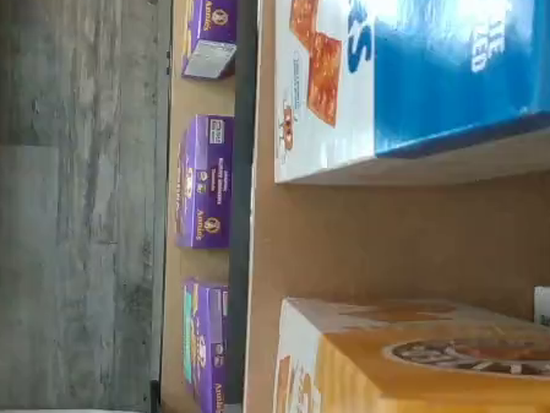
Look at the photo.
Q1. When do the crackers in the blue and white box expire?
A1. Can't tell from the photo.

Q2. When you look at this picture and think about how far things are from the camera, which would you say is nearer, the surface at [544, 294] or the blue box near [479, 32]?
A2. The blue box near [479, 32].

Q3. Can you tell me whether the surface at [105, 234] or the surface at [299, 63] is closer to the camera?
A3. The surface at [299, 63].

Q4. Report the depth value at the surface at [207, 191].
A4. 770 mm.

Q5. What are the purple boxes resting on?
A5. The purple boxes are on a tan shelf.

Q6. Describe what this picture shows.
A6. A sideways view of store-like shelves holding purple boxes, a blue and white box and an orange and white box, with a grey wood-look floor beside them.

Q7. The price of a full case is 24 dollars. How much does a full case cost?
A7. 24 dollars

